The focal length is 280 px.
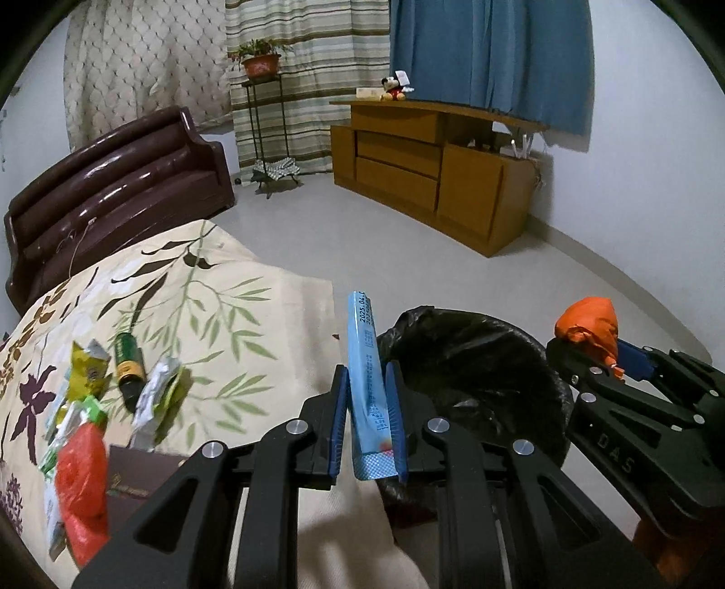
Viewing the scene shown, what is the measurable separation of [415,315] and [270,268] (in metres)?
0.187

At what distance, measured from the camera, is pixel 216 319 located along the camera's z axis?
196 millimetres

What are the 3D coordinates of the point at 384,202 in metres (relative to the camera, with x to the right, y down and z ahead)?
(0.110, -0.657, 1.707)

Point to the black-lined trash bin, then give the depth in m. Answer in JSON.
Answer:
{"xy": [476, 357], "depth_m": 0.343}

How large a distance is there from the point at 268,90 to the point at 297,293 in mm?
2275

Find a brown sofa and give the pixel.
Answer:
[113,181]

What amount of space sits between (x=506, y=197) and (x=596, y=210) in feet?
2.094

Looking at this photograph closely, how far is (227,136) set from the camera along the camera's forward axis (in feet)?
6.460

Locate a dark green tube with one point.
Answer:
(127, 367)

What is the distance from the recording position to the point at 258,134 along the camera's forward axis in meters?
1.838

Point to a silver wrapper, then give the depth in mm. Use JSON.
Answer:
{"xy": [156, 399], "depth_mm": 129}

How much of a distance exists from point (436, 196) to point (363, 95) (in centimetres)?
86.1

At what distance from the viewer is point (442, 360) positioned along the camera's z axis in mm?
354

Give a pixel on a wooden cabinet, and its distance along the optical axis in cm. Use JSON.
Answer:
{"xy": [434, 167], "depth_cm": 125.0}

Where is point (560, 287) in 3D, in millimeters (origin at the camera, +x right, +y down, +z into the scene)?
(954, -89, 1132)

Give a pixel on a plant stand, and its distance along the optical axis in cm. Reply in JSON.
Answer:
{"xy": [258, 119], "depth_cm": 174.1}

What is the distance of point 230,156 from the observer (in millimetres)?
2106

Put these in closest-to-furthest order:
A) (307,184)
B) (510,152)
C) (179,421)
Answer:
(179,421)
(510,152)
(307,184)

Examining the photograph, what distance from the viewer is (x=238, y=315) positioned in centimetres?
19.6

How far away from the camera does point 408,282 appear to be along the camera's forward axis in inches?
46.06

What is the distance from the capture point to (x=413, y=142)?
125.7 centimetres

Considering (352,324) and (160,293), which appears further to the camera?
(160,293)

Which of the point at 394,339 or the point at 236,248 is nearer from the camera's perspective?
the point at 394,339
